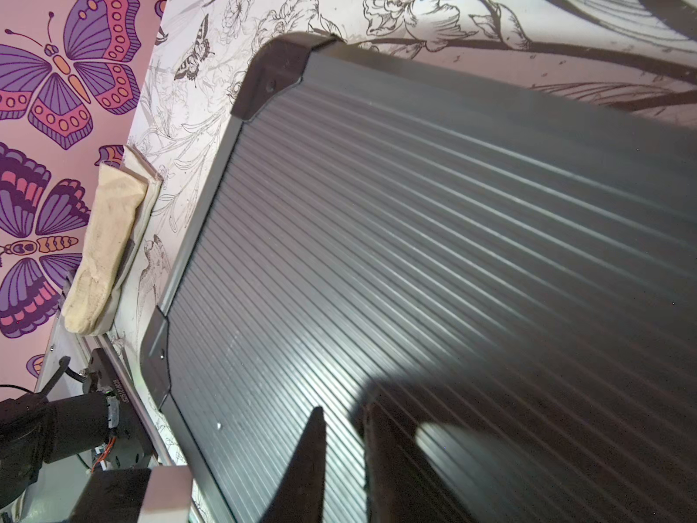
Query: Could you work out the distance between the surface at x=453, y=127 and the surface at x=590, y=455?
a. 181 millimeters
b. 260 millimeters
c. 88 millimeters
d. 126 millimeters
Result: c
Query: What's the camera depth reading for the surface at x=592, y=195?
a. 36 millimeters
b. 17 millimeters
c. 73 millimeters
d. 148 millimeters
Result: c
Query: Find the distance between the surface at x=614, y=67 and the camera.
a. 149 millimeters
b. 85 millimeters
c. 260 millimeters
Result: a
